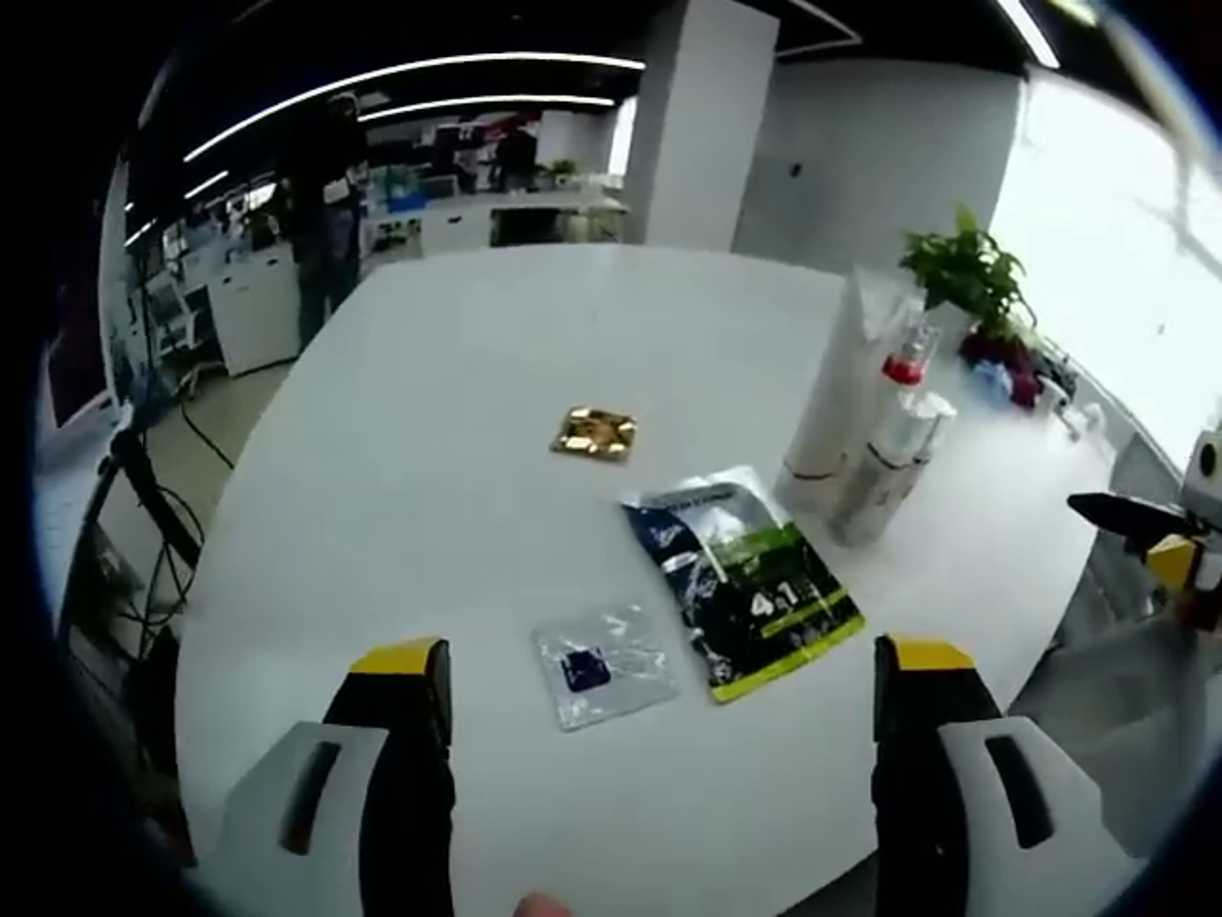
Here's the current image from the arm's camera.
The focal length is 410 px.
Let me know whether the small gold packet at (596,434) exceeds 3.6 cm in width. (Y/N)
Y.
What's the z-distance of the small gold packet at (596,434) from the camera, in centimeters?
Approximately 33.9 cm.
